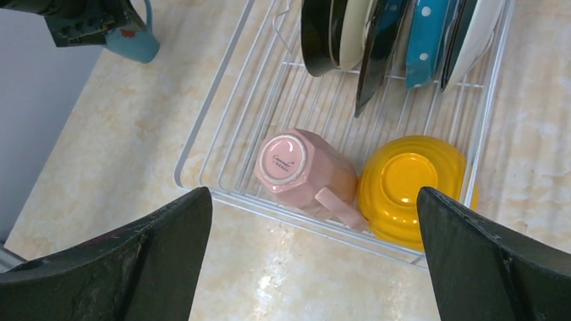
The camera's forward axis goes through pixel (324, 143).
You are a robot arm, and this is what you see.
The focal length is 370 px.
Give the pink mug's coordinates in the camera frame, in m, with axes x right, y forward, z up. (-0.017, 0.327, -0.026)
